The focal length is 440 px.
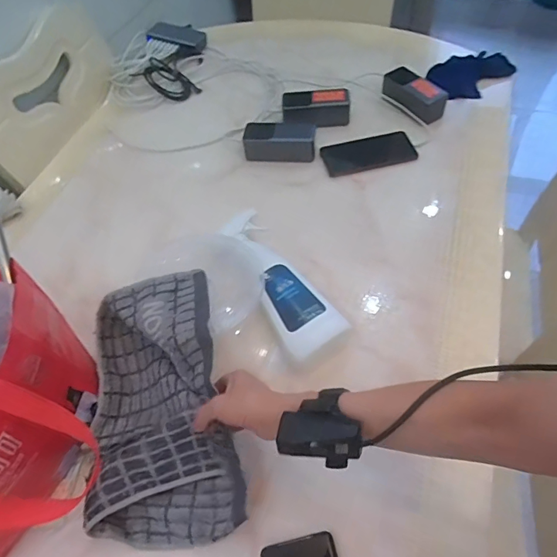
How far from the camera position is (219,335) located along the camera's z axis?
655 millimetres

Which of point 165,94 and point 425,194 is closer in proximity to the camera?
point 425,194

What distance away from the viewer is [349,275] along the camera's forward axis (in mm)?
668

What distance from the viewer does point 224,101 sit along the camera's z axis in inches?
38.57

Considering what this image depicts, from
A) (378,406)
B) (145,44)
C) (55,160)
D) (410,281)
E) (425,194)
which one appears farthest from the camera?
(145,44)

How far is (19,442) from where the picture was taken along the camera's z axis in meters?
0.436

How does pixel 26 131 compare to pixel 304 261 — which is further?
pixel 26 131

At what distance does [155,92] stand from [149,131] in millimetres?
111

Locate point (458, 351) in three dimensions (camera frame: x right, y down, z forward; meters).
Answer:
(0.236, 0.096, 0.578)

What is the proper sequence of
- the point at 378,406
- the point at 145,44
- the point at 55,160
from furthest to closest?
1. the point at 145,44
2. the point at 55,160
3. the point at 378,406

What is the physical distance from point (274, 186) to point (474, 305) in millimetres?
386

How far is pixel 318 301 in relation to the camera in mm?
589

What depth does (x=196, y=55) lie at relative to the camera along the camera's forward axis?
109.1cm

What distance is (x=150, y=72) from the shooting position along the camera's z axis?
0.992 m

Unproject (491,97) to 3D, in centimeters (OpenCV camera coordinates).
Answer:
(43.8, -37.3, 90.7)

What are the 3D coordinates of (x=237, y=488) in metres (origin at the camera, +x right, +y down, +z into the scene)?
(-0.042, 0.217, 0.455)

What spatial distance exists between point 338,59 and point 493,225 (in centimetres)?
57.7

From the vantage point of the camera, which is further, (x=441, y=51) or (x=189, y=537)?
(x=441, y=51)

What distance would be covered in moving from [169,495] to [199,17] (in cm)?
157.7

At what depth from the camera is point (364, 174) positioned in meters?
0.799

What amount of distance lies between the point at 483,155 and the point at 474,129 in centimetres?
8.0

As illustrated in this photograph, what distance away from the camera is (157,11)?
1.488 metres

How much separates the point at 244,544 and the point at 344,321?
0.275 metres
